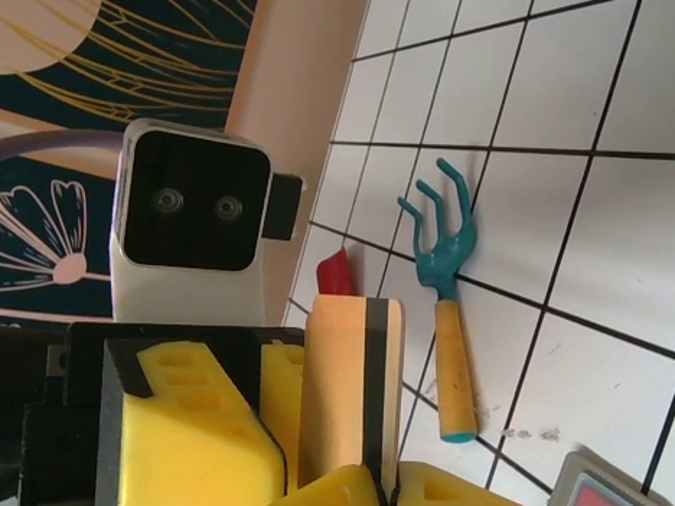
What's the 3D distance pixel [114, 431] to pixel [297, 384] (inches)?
Approx. 2 inches.

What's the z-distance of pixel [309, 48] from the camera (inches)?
Approx. 29 inches.

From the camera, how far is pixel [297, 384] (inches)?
Approx. 6 inches.

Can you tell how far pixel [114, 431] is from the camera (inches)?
Approx. 5 inches.

